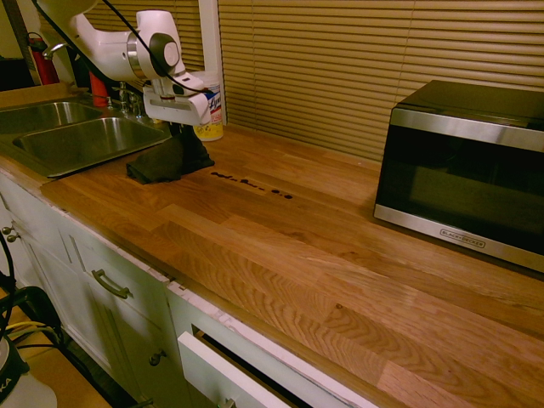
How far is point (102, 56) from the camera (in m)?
0.669
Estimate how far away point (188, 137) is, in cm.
88.3
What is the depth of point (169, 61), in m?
0.697
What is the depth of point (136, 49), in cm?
65.8
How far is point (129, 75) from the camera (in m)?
0.695
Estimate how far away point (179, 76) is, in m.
0.786
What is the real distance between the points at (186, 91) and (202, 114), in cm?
6.4
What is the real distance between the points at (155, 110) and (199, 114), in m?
0.156
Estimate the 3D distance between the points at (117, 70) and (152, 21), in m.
0.123
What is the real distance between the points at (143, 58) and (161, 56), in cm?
3.4
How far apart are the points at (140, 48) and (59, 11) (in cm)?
15.7
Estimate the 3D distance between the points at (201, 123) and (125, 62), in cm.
20.6
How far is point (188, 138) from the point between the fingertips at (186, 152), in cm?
5.6
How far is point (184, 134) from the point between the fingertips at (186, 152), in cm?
6.5
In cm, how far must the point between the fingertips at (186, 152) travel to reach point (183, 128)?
8.0
